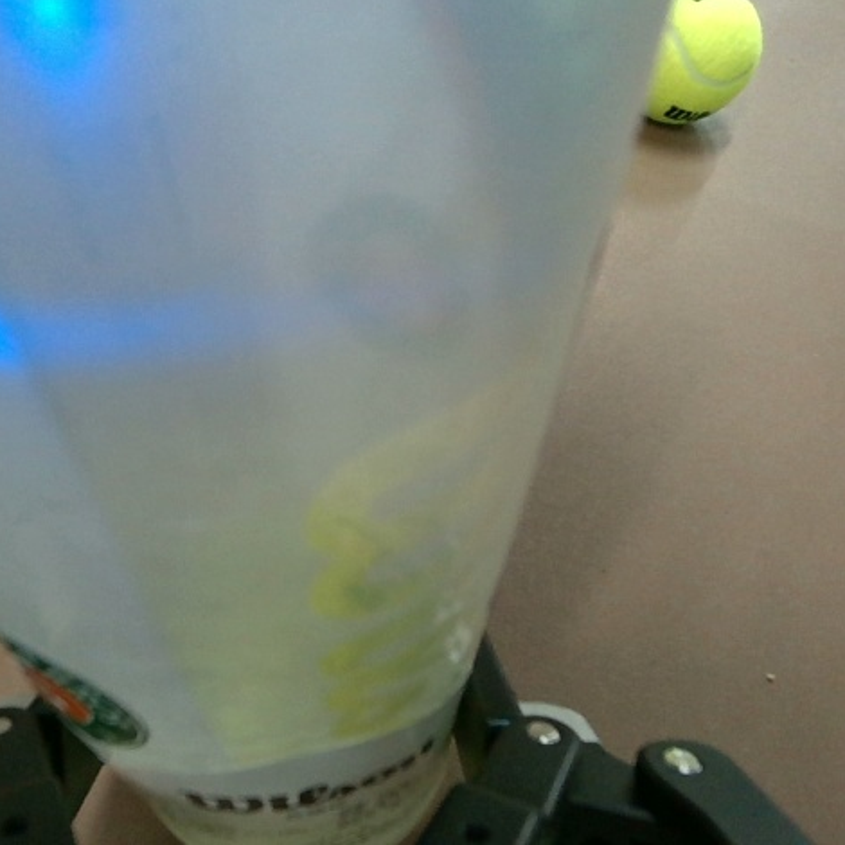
Prompt: How far does the arm still need to advance before the fingertips are even with the loose ball @ 703,54? Round it. Answer in a sentence.
Response: Along the tool axis, the loose ball @ 703,54 sits beyond the tool tip by 21 centimeters.

Prompt: Is the loose ball @ 703,54 positioned to the left or right of the gripper in this frame? Answer in a sentence.
Response: Horizontally, the loose ball @ 703,54 is offset from the gripper to the right.

Prompt: Say whether I should move up or down, in my camera's view, to point at the loose ball @ 703,54. Answer in a sentence.
Response: To point right at the loose ball @ 703,54, the image-frame shift for the gripper is up.

